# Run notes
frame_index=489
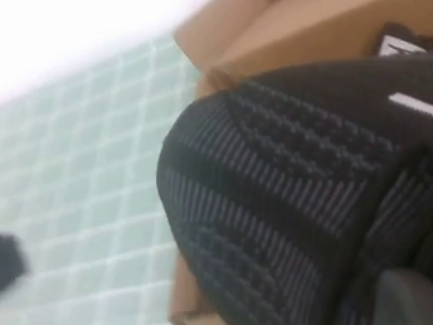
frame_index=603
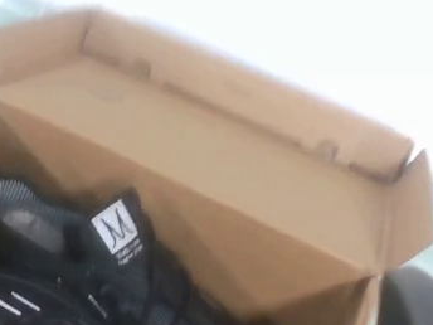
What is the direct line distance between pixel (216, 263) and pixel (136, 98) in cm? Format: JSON {"value_cm": 18.5}
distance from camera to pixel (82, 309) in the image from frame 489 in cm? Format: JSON {"value_cm": 73.6}
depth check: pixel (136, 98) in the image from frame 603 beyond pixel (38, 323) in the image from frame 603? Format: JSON {"value": true}
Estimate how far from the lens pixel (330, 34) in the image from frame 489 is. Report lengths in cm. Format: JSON {"value_cm": 56.2}
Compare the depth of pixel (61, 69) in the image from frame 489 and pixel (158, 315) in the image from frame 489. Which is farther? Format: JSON {"value": "pixel (61, 69) in the image from frame 489"}
